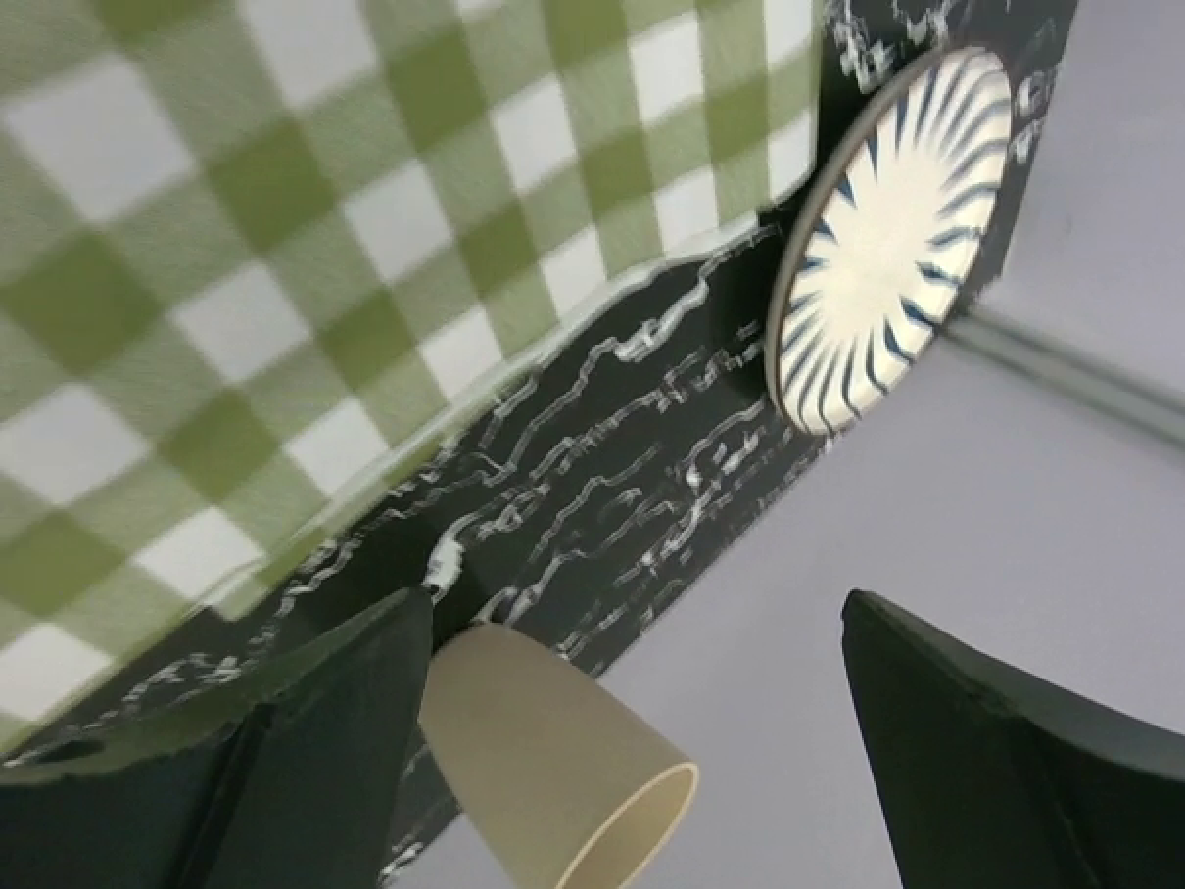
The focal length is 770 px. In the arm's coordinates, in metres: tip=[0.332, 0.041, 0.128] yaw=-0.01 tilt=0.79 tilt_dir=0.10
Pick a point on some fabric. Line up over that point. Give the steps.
Fabric: at (298, 224)
Where the gripper would land: (320, 334)
Gap right in the image ≈ 0.004 m
Gap up in the image ≈ 0.030 m
Image right, in the arm's axes = (cos(yaw), sin(yaw)) = (cos(-0.01), sin(-0.01)) = (1.000, -0.010)
Image up, in the arm's axes = (-sin(yaw), cos(yaw)) = (0.010, 1.000)
Move = gap right * image right + gap up * image up = 0.004 * (1.000, -0.010) + 0.030 * (0.010, 1.000) = (0.004, 0.030) m
Target = tip + move = (0.332, 0.041) + (0.004, 0.030) = (0.336, 0.071) m
Distance to move = sqrt(0.004^2 + 0.030^2) = 0.030 m
Already lined up (within 0.02 m)? 0.030 >= 0.02, so no
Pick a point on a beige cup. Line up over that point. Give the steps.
Beige cup: at (568, 784)
Where the gripper would land: (320, 334)
Gap right in the image ≈ -0.002 m
Gap up in the image ≈ -0.148 m
Image right, in the arm's axes = (cos(yaw), sin(yaw)) = (cos(-0.01), sin(-0.01)) = (1.000, -0.010)
Image up, in the arm's axes = (-sin(yaw), cos(yaw)) = (0.010, 1.000)
Move = gap right * image right + gap up * image up = -0.002 * (1.000, -0.010) + (-0.148) * (0.010, 1.000) = (-0.003, -0.148) m
Target = tip + move = (0.332, 0.041) + (-0.003, -0.148) = (0.329, -0.107) m
Distance to move = sqrt((-0.003)^2 + (-0.148)^2) = 0.148 m
Already lined up (within 0.02 m)? 0.148 >= 0.02, so no
